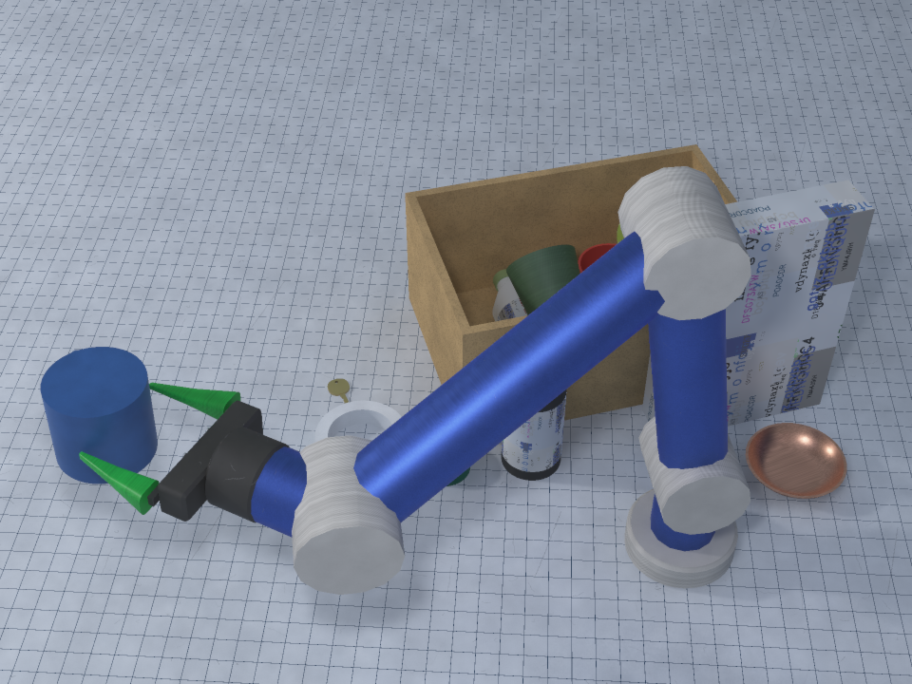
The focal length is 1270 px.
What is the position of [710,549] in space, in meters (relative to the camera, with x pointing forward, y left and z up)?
(1.318, -0.263, -0.215)

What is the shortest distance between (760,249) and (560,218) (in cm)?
36.8

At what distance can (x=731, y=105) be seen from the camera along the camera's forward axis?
1.979 meters

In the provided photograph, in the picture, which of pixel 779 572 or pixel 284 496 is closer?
pixel 284 496

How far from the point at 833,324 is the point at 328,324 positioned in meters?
0.618

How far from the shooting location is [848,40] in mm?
2121

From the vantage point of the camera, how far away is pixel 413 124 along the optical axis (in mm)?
1944

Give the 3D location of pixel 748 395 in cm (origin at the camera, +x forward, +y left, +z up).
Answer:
(146.2, -33.6, -6.2)

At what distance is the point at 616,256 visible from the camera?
1045mm

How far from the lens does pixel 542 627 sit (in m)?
1.291

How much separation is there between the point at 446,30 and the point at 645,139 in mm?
440

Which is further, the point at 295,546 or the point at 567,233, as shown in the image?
the point at 567,233

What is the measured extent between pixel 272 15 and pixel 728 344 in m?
1.152

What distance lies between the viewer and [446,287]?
4.634 ft

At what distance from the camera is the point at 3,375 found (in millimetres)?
1554

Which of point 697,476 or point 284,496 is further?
point 697,476

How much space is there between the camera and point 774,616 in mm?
1300
